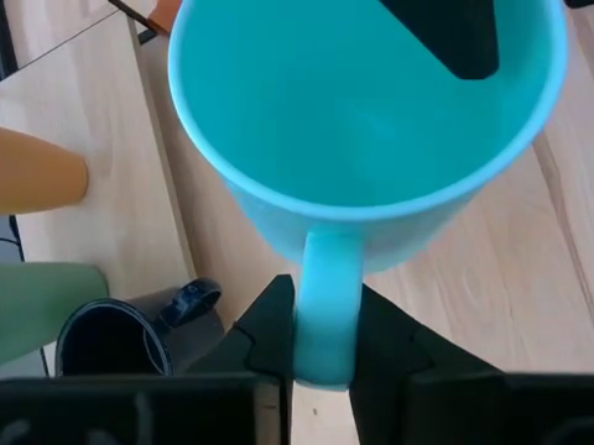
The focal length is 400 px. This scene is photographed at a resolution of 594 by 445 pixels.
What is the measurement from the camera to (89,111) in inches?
15.09

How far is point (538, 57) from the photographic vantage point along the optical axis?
0.090 m

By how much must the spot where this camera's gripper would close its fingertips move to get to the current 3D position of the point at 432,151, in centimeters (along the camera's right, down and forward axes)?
(3.5, -4.1, 1.1)

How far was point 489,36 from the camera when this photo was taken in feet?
0.317

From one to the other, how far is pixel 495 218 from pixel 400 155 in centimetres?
22.0

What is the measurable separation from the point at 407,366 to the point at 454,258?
281 millimetres

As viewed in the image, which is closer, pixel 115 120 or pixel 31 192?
pixel 31 192

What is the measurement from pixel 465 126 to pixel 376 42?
3.8cm

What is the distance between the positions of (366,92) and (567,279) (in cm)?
25.5

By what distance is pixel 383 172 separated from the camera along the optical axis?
128 millimetres

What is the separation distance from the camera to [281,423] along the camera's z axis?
2.42 inches

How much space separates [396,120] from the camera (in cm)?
13.0

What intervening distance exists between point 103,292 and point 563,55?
1.256 feet

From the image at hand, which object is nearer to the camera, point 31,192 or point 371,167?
point 371,167

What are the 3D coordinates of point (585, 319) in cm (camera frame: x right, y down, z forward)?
(20.7, 7.0, 29.3)

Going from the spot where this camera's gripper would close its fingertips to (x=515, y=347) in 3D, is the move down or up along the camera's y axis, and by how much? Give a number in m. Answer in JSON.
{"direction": "down", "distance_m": 0.075}

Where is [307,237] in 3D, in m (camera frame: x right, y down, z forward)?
(0.002, 0.003, 0.086)

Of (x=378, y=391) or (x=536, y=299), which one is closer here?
(x=378, y=391)

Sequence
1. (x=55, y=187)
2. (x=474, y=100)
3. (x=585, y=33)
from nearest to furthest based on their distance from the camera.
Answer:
(x=474, y=100) < (x=585, y=33) < (x=55, y=187)

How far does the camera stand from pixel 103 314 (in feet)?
0.909

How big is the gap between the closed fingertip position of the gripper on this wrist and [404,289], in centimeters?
24.0

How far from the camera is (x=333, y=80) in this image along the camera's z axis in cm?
12.9

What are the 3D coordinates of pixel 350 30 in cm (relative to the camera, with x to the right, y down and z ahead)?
(1.6, -5.8, 12.2)

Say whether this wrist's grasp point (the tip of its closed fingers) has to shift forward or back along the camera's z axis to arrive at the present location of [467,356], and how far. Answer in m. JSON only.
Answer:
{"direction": "back", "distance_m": 0.045}

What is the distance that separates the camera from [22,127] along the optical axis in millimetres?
412

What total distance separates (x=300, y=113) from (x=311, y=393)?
29.5cm

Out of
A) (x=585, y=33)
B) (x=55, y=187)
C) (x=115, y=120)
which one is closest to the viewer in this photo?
(x=585, y=33)
